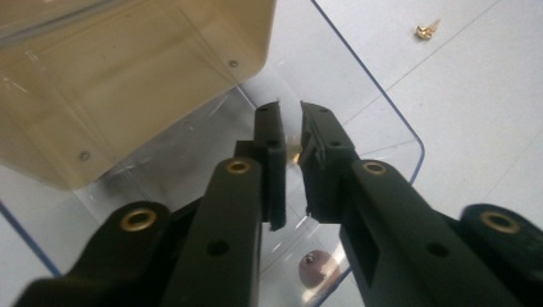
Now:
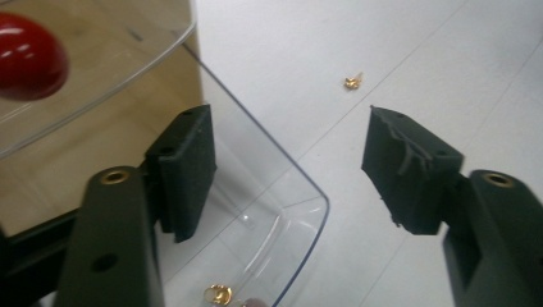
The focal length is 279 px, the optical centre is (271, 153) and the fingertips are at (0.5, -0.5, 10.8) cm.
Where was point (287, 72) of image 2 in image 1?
[351, 14]
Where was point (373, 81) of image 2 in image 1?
[449, 32]
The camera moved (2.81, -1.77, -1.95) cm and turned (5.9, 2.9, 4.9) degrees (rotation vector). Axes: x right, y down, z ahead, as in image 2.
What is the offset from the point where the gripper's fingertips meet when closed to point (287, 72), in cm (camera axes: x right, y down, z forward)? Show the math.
Match in image 1: (351, 14)
Lens distortion: small
With the camera's turn undone = (351, 14) rotated by (-5.9, -2.9, -4.9) degrees = (323, 44)
Parallax in x = 323 - 287 = 36 px
Pixels from centre = 323 - 271 = 52 px
Depth = (focal length × move right - pixels from centre × move ahead) / parallax = (279 × 2.81 - 52 × (-1.95)) / 36 = (783.99 - (-101.4)) / 36 = 885.39 / 36 = 24.6 cm
Right of the camera = (x - centre x) × depth / focal length = (287 - 271) × 24.6 / 279 = 1.4 cm
Down from the camera = (y - centre y) × depth / focal length = (72 - 153) × 24.6 / 279 = -7.1 cm
Offset = (right, down, depth) - fingertips = (1.4, -7.1, 24.6) - (0.5, -0.5, 10.8) = (0.9, -6.6, 13.8) cm
Between the fingers? no
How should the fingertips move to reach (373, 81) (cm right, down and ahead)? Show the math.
Match in image 1: (449, 32)
Lens distortion: small
With the camera's turn undone = (449, 32) rotated by (-5.9, -2.9, -4.9) degrees = (414, 55)
Parallax in x = 414 - 373 = 41 px
Pixels from centre = 414 - 271 = 143 px
Depth = (focal length × move right - pixels from centre × move ahead) / parallax = (279 × 2.81 - 143 × (-1.95)) / 41 = (783.99 - (-278.85)) / 41 = 1062.84 / 41 = 25.9 cm
Right of the camera = (x - centre x) × depth / focal length = (373 - 271) × 25.9 / 279 = 9.5 cm
Down from the camera = (y - centre y) × depth / focal length = (81 - 153) × 25.9 / 279 = -6.7 cm
Offset = (right, down, depth) - fingertips = (9.5, -6.7, 25.9) - (0.5, -0.5, 10.8) = (9.0, -6.2, 15.1) cm
Between the fingers? no
